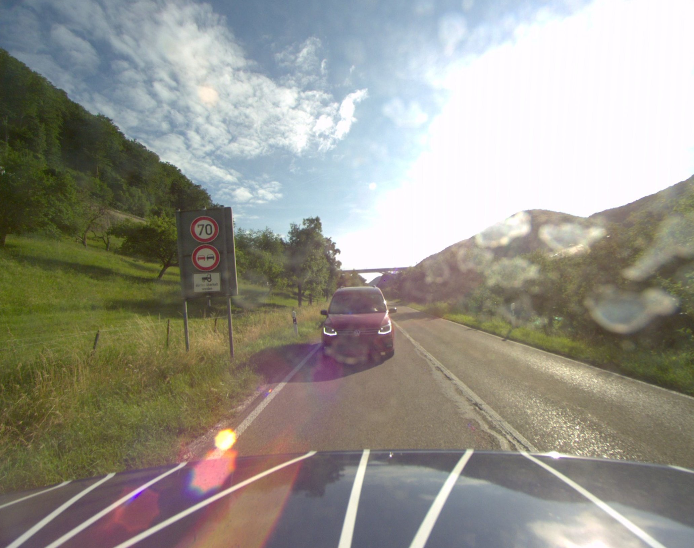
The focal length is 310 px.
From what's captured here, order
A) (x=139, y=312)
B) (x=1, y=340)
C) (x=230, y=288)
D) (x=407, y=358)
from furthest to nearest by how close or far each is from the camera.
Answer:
(x=139, y=312) > (x=1, y=340) > (x=407, y=358) > (x=230, y=288)

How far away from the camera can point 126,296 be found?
2091 centimetres

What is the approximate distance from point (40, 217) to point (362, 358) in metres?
29.0

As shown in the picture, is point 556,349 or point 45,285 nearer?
point 556,349

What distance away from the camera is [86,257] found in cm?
3263

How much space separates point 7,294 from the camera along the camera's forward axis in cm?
1509

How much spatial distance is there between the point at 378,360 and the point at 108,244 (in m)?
81.2

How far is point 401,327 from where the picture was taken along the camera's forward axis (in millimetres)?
14427

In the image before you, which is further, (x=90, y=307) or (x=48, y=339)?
(x=90, y=307)

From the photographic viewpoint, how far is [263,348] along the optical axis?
839 cm

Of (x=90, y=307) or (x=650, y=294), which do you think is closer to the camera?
(x=650, y=294)

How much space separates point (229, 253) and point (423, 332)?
8125 mm

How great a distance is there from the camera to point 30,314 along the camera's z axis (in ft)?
44.4

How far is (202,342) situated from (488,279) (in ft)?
75.3

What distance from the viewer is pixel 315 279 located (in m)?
28.1

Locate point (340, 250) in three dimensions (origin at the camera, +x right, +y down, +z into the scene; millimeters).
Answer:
(-712, -3526, 47256)

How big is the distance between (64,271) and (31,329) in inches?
508

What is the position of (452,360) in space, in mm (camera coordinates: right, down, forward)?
(2605, 2095, 7100)

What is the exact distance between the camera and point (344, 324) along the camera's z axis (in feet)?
23.6

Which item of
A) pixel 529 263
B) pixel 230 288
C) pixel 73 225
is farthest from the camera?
pixel 529 263

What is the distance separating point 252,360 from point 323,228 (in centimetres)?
2508

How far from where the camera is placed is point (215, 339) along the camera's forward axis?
10.5 metres

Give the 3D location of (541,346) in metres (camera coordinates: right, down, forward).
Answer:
(5.31, 1.95, 7.76)
